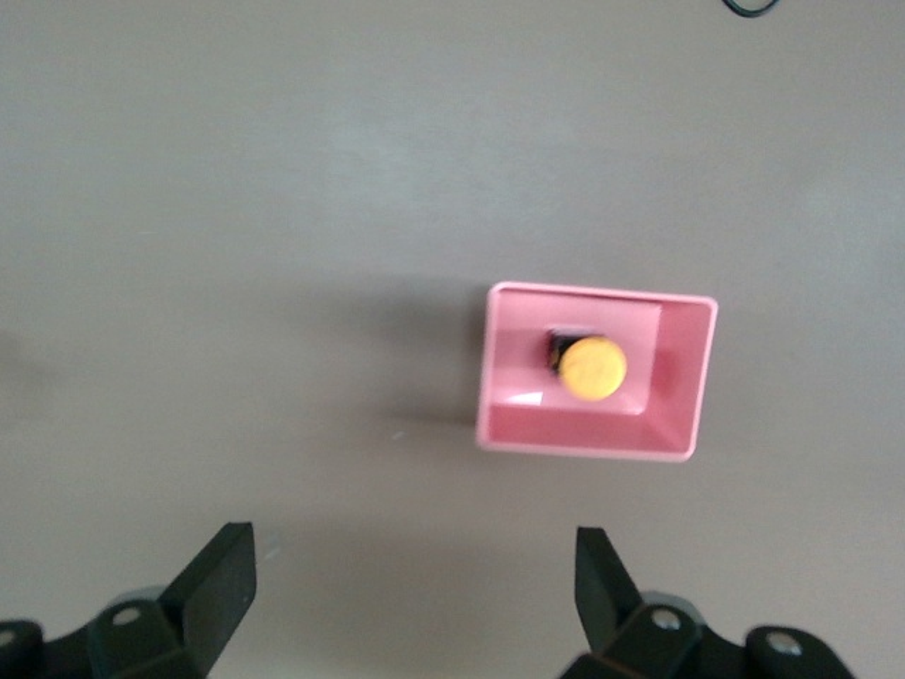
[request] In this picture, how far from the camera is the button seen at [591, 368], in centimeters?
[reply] 34.2 centimeters.
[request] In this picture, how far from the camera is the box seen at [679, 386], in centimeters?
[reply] 38.4 centimeters.
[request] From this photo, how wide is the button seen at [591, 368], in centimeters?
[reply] 4.1 centimeters.
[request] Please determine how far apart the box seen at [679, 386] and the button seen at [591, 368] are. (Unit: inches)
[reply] 3.3 inches.
